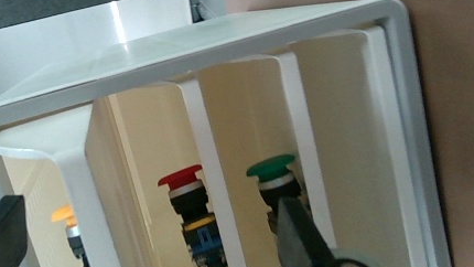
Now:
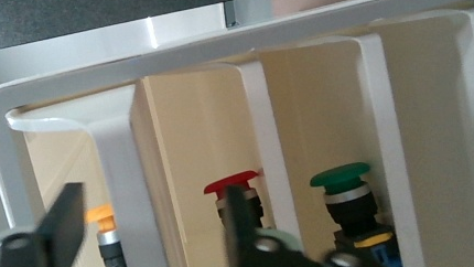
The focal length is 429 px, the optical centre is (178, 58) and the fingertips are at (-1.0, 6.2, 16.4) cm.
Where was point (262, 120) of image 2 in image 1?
[200, 128]
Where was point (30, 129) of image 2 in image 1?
[7, 155]
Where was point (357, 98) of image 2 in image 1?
[282, 102]
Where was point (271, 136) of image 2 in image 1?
[208, 140]
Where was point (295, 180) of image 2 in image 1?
[231, 173]
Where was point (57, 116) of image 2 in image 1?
[29, 146]
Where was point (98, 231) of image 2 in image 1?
[66, 226]
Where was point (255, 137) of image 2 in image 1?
[195, 141]
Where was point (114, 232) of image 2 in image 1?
[77, 227]
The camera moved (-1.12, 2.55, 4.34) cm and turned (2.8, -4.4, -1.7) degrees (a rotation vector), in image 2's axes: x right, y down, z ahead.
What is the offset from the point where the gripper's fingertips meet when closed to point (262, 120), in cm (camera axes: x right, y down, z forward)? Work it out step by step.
Match in image 1: (200, 128)
Lens distortion: small
Without the rotation = (200, 128) rotated by (-2.8, 4.4, 1.7) degrees = (231, 151)
Parallax in x = 231 - 262 = -31 px
Pixels from centre = 231 - 178 = 53 px
Depth = (focal length · move right - pixels from centre · move ahead) / parallax = (429 · (-1.12) - 53 · 4.34) / (-31) = (-480.48 - 230.02) / (-31) = -710.5 / (-31) = 22.9 cm
Right of the camera = (x - centre x) · depth / focal length = (262 - 178) · 22.9 / 429 = 4.5 cm
Down from the camera = (y - centre y) · depth / focal length = (120 - 58) · 22.9 / 429 = 3.3 cm
Offset = (right, down, depth) - fingertips = (4.5, 3.3, 22.9) - (-1.0, 6.2, 16.4) = (5.5, -2.9, 6.5) cm
Between the fingers? no
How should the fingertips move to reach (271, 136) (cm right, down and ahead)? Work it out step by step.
Match in image 1: (208, 140)
Lens distortion: small
Without the rotation = (208, 140) rotated by (-2.8, 4.4, 1.7) degrees = (239, 164)
Parallax in x = 239 - 271 = -32 px
Pixels from centre = 239 - 178 = 61 px
Depth = (focal length · move right - pixels from centre · move ahead) / parallax = (429 · (-1.12) - 61 · 4.34) / (-32) = (-480.48 - 264.74) / (-32) = -745.22 / (-32) = 23.3 cm
Right of the camera = (x - centre x) · depth / focal length = (271 - 178) · 23.3 / 429 = 5.1 cm
Down from the camera = (y - centre y) · depth / focal length = (136 - 58) · 23.3 / 429 = 4.2 cm
Offset = (right, down, depth) - fingertips = (5.1, 4.2, 23.3) - (-1.0, 6.2, 16.4) = (6.1, -2.0, 6.9) cm
Between the fingers? no
